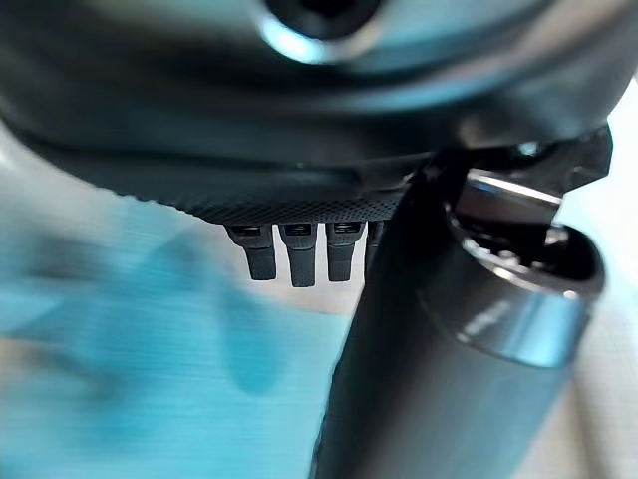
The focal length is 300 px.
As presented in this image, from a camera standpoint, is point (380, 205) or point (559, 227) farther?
point (380, 205)

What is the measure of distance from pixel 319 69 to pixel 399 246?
0.038 meters

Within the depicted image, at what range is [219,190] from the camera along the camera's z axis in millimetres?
66

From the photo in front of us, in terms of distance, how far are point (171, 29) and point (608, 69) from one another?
6.1cm

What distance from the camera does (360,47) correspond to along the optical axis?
0.138ft

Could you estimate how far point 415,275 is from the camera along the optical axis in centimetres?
6.1

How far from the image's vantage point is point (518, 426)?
62 millimetres

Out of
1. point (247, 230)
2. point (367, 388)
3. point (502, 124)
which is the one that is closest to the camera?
point (502, 124)

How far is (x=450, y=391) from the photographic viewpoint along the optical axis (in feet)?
0.198

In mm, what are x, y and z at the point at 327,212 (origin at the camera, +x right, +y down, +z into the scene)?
(-2, -11, 88)

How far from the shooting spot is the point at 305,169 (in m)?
0.062

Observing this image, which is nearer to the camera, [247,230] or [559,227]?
[559,227]

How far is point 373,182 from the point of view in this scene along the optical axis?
68 millimetres

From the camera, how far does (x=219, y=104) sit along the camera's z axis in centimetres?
4.8

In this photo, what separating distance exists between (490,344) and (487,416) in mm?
18

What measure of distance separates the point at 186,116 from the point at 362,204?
49 mm

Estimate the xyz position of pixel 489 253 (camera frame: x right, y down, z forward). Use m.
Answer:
(0.028, 0.000, 0.054)

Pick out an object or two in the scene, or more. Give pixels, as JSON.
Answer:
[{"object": "blue cushion", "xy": [121, 349]}]
